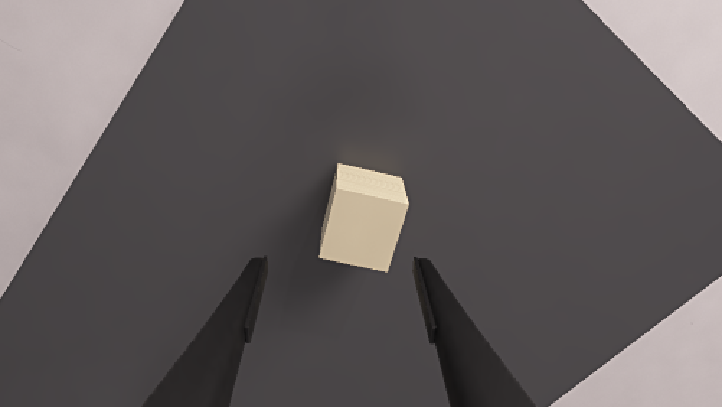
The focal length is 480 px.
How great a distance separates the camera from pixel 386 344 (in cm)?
33.2

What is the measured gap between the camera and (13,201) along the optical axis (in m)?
0.284

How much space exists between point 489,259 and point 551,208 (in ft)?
0.157

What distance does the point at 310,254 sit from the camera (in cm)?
30.2

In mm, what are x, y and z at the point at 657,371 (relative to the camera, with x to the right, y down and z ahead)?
(208, 117, 348)

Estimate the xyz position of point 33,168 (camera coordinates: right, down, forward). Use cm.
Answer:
(-19.3, -2.1, 27.6)

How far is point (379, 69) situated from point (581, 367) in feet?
0.818

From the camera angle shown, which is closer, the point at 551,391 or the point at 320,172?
the point at 320,172

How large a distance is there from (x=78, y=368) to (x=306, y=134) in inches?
9.44

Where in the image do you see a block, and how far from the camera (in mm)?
(363, 218), 250 mm

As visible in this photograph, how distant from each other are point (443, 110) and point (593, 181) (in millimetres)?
99

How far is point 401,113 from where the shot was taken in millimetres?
266

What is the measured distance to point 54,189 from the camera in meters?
0.282

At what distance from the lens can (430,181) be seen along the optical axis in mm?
283

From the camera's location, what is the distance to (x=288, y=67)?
25.5cm

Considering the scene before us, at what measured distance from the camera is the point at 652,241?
0.995 ft
